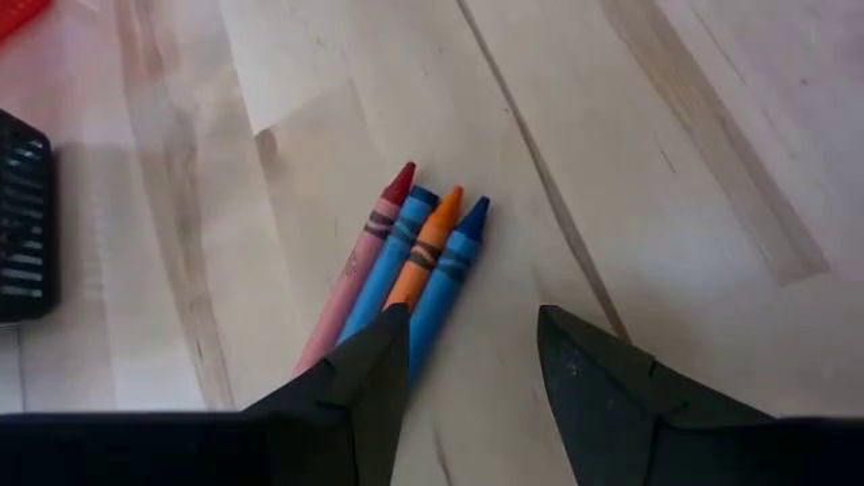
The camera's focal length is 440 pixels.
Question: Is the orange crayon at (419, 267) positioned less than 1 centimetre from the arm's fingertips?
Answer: no

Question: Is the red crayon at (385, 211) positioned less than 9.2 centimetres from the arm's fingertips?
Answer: yes

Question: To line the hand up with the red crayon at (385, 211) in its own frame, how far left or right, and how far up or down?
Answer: 1.0 inches to the left, then 0.9 inches up

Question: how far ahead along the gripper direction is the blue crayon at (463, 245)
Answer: 0.5 inches

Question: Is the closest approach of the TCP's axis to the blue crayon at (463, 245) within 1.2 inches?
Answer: yes

